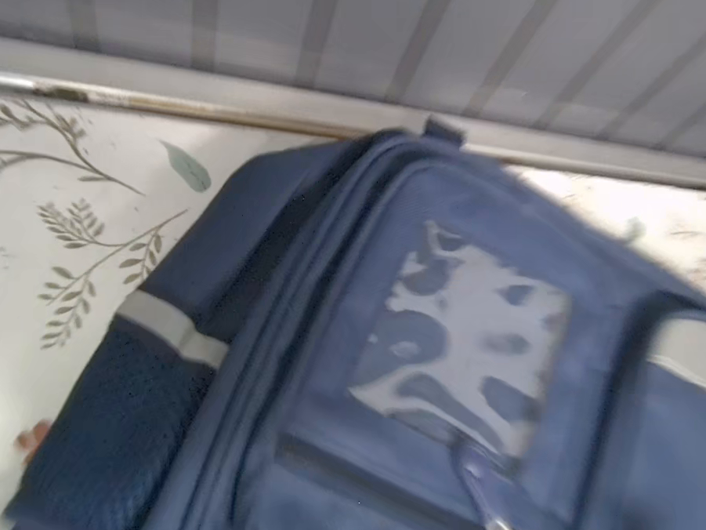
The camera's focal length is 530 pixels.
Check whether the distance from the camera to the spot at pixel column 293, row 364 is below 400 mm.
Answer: yes
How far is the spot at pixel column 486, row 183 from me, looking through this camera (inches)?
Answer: It's about 9.0 in away.
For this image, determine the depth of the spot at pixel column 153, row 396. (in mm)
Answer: Its depth is about 179 mm.
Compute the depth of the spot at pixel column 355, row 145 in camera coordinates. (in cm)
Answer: Depth: 23.3 cm.
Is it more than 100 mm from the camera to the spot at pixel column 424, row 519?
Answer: yes
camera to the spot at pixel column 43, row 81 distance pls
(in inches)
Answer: About 10.5 in.
